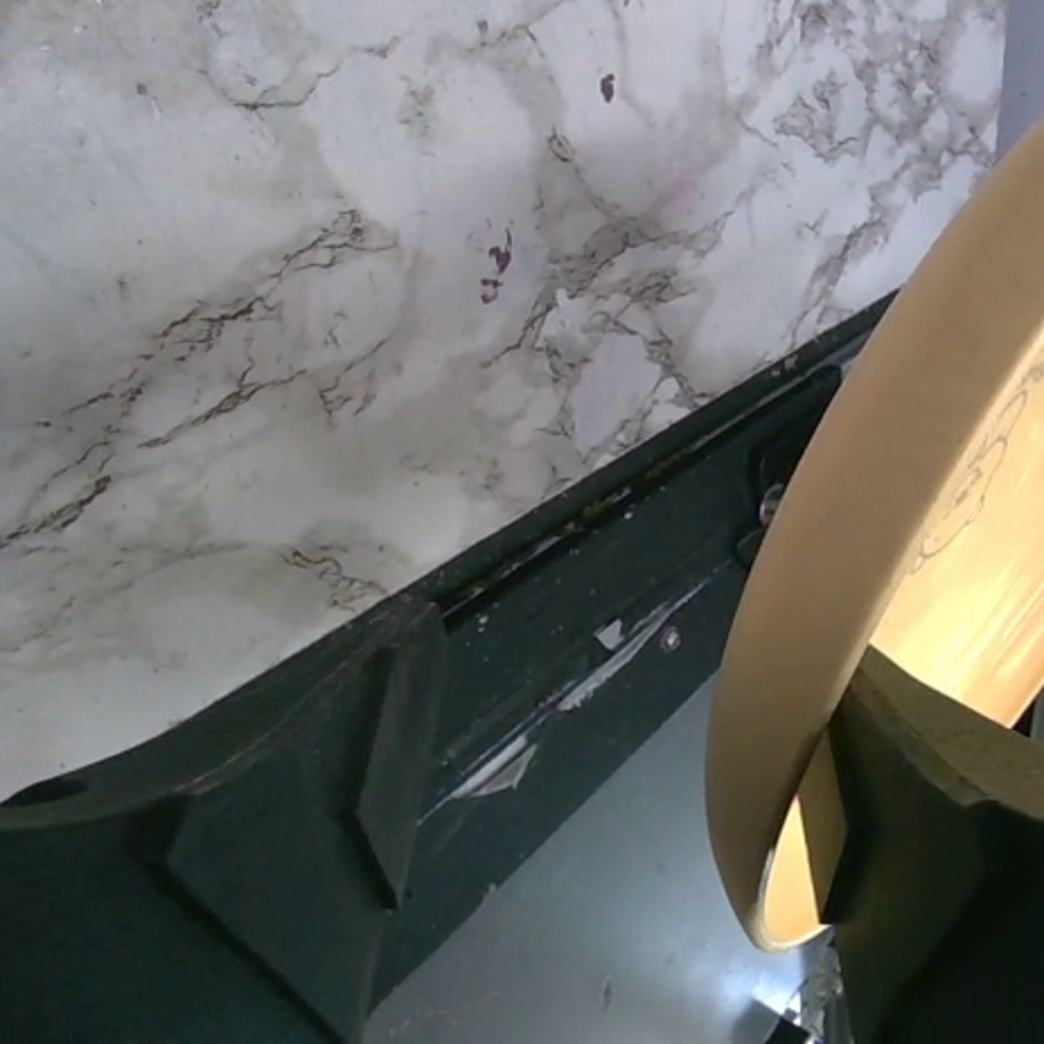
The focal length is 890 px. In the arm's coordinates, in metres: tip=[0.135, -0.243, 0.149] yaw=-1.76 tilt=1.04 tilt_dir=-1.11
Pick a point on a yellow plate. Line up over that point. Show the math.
Yellow plate: pixel (991, 361)
Going straight down, the gripper lands at: (190, 487)
Error right in the image: about -0.009 m, ignoring height (the point only appears right of the landing spot because of the viewpoint)
Error up in the image: about 0.050 m
Image right, in the arm's axes = (cos(yaw), sin(yaw)) = (cos(-1.76), sin(-1.76)) = (-0.188, -0.982)
Image up, in the arm's axes = (-sin(yaw), cos(yaw)) = (0.982, -0.188)
Move = error right * image right + error up * image up = -0.009 * (-0.188, -0.982) + 0.050 * (0.982, -0.188) = (0.051, -0.001) m
Goal = tip + move = (0.135, -0.243) + (0.051, -0.001) = (0.186, -0.244) m
Length of the move = sqrt(0.051^2 + (-0.001)^2) = 0.051 m
Already lined up (within 0.02 m)? 0.051 >= 0.02, so no
